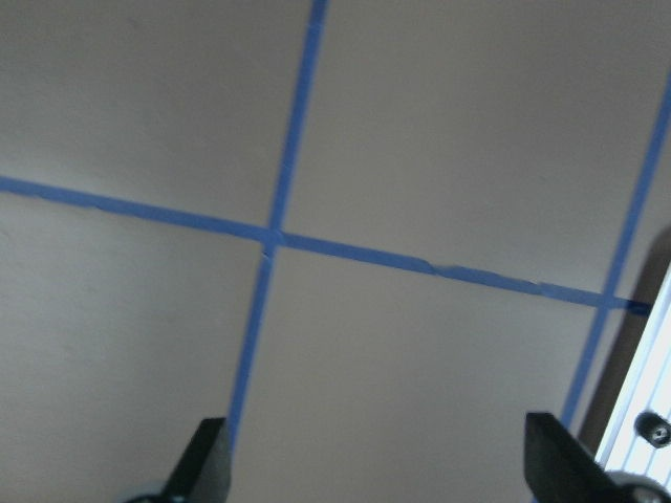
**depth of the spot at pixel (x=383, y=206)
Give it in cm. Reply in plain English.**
The distance between the lens and the spot at pixel (x=383, y=206) is 32.5 cm.

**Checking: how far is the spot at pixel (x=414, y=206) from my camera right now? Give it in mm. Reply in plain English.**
The distance between the lens and the spot at pixel (x=414, y=206) is 326 mm.

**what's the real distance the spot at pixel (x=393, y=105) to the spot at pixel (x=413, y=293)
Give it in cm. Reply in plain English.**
The 3D distance between the spot at pixel (x=393, y=105) and the spot at pixel (x=413, y=293) comes to 12.7 cm.

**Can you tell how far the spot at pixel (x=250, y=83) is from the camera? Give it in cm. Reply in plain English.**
The distance between the lens and the spot at pixel (x=250, y=83) is 30.7 cm.

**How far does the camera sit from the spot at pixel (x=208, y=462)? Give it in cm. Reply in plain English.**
In camera coordinates, the spot at pixel (x=208, y=462) has a depth of 12.2 cm.

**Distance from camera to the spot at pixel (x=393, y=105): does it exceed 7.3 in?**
Yes

